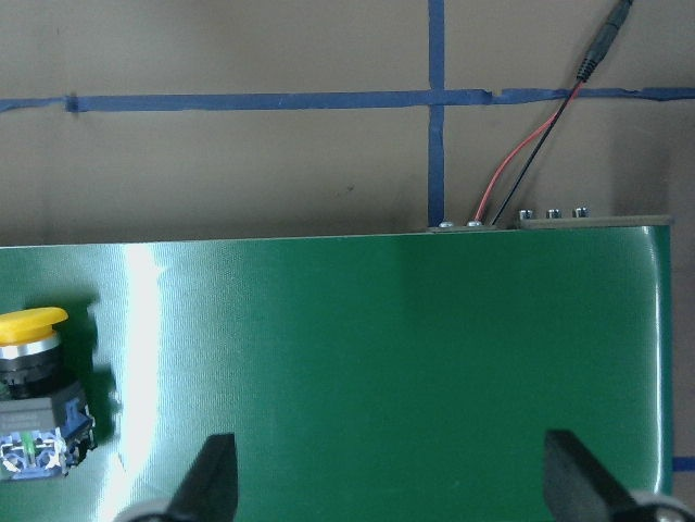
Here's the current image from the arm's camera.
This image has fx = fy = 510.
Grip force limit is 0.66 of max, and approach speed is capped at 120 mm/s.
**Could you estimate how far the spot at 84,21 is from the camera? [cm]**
32.7 cm

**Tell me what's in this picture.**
A green conveyor-like surface with a yellow-capped push-button switch on its left side, gripper fingers at the bottom edge, and blue tape and a red and black cable on the tan surface behind.

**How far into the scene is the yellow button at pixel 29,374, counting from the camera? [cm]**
24.7 cm

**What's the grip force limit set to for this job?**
The grip force limit is 0.66 of max.

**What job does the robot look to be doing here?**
It looks like the gripper is over a green conveyor-like surface, probably to pick up the push-button switch at the left.

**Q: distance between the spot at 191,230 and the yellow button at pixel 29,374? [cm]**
12.5 cm

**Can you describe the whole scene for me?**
A shiny green surface that looks like a small conveyor belt fills the lower part of the view, with a yellow-topped push-button switch at the left and two dark gripper fingers at the bottom. Behind it is a tan surface with crossing strips of blue tape. A red and black wire pair runs from the edge of the green unit up to a black connector.

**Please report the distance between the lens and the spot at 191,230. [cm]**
33.0 cm

